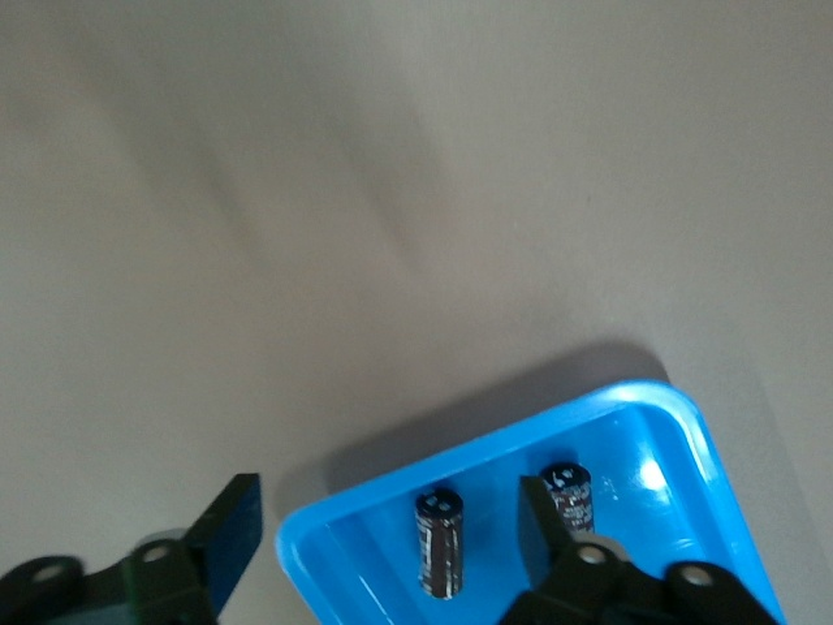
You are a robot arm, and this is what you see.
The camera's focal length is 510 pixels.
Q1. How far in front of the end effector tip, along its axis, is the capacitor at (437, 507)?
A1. Around 13.3cm to go.

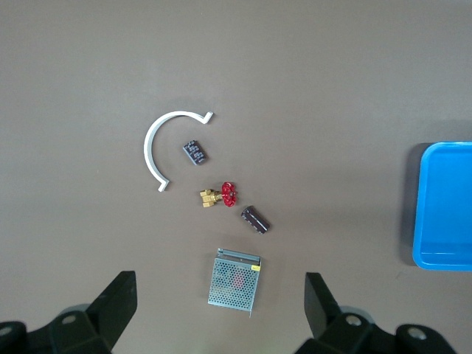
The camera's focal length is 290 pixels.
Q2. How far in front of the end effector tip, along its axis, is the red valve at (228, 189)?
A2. Around 41.9cm to go.

